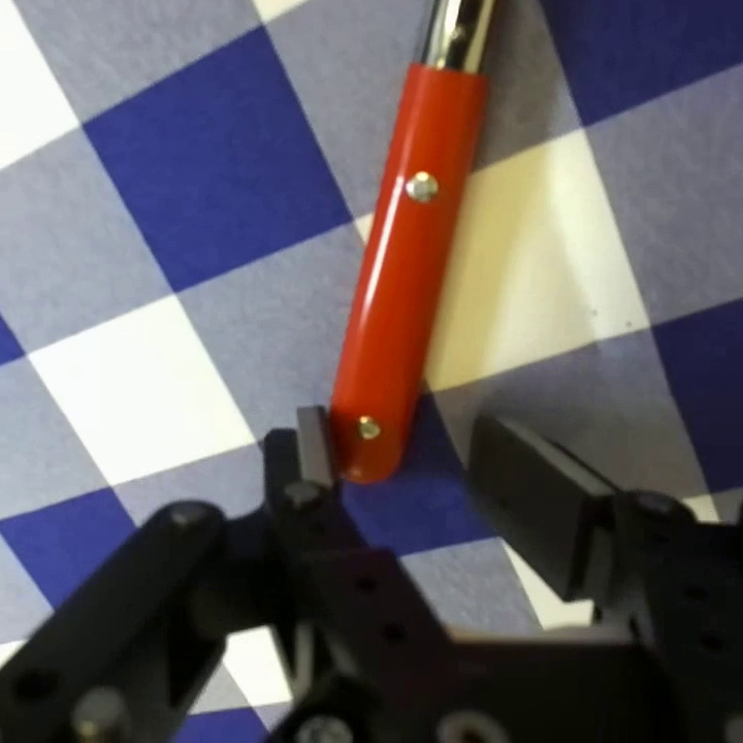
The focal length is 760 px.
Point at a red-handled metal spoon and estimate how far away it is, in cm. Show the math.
Position in the image: (410, 258)
Edge pixels: (370, 228), (451, 248)
Size in the image = √((451 − 370)² + (248 − 228)²) = 83 px
Actual size ≈ 1.6 cm
Depth = focal length × actual size ÷ size in the image = 760 × 1.6 ÷ 83 = 14.7 cm
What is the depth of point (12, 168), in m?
0.169
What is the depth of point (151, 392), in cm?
18.8
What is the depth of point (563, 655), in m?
0.094
